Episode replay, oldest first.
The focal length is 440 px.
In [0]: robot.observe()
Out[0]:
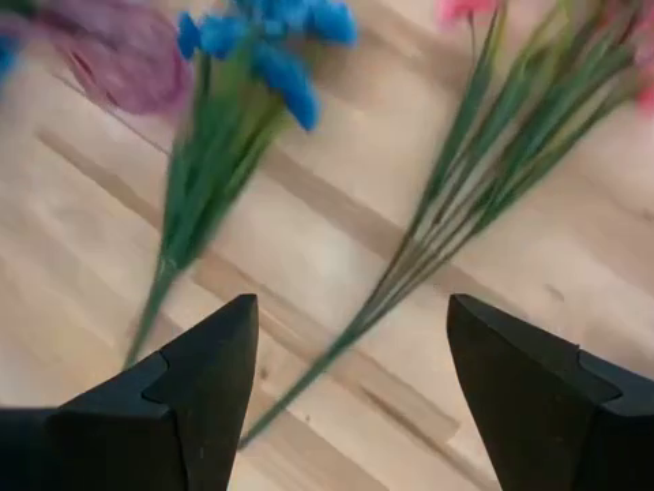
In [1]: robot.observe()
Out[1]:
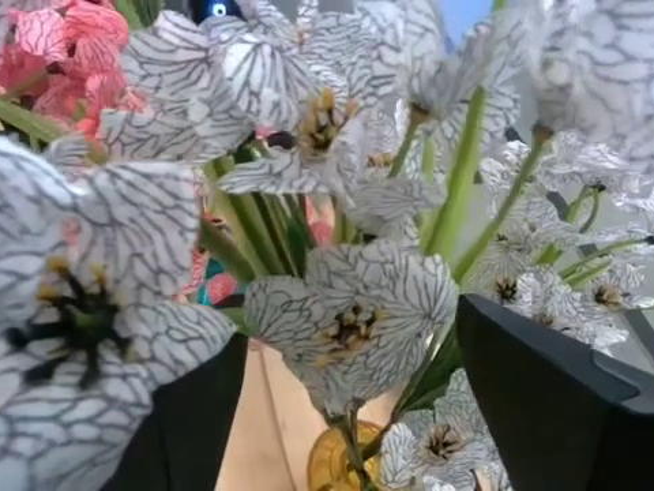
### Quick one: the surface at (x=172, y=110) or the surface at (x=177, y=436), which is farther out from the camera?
The surface at (x=172, y=110).

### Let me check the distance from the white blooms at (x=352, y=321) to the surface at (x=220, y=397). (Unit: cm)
Best guess: 4.2 cm.

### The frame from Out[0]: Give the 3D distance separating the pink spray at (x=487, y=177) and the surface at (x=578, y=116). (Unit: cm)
Approximately 5.7 cm.

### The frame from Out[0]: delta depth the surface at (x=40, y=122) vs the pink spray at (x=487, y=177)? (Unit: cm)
6.0 cm farther.

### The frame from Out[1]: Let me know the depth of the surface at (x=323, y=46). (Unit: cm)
The camera is 11.0 cm from the surface at (x=323, y=46).

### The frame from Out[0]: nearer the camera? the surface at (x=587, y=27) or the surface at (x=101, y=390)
The surface at (x=101, y=390) is nearer.

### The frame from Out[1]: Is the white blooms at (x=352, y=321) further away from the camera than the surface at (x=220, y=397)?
yes

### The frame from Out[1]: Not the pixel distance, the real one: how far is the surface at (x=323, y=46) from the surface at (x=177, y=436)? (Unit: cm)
That's roughly 9.3 cm.

